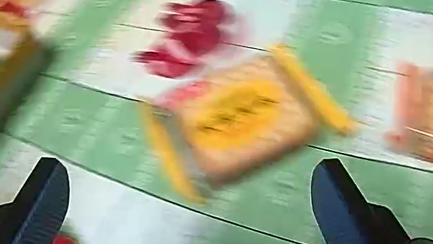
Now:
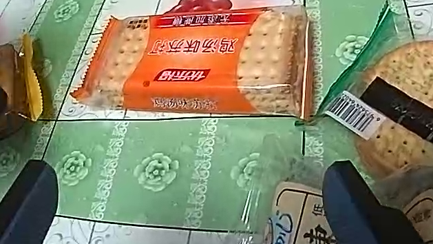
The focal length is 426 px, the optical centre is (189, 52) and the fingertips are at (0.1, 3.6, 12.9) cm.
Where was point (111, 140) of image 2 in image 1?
[413, 189]
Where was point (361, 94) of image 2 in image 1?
out of view
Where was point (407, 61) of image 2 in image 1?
out of view
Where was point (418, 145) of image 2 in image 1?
out of view
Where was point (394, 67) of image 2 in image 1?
out of view
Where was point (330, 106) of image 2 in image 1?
out of view
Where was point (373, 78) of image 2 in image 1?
out of view
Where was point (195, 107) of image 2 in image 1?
out of view
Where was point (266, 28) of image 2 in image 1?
out of view
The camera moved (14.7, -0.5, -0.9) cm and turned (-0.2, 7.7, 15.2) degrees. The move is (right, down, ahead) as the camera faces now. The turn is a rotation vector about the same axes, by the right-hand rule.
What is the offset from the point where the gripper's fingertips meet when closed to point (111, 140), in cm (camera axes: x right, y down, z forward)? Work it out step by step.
In image 1: (413, 189)
Lens distortion: too large to triangulate
Depth by eye ~ 21.7 cm
Right of the camera ~ -4.1 cm
Down from the camera ~ 4.6 cm
Offset = (right, down, depth) - fingertips = (-4.1, 4.6, 21.7) - (0.1, 3.6, 12.9) = (-4.2, 1.0, 8.8) cm
Would closing now pinch that exact spot? no
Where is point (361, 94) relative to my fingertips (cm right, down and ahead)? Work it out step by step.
In image 1: out of view, so can't triangulate
Depth by eye ~ 17.4 cm
Right of the camera ~ 7.5 cm
Down from the camera ~ 1.9 cm
Offset = (right, down, depth) - fingertips = (7.5, 1.9, 17.4) - (0.1, 3.6, 12.9) = (7.4, -1.7, 4.5) cm
Would closing now pinch that exact spot? no
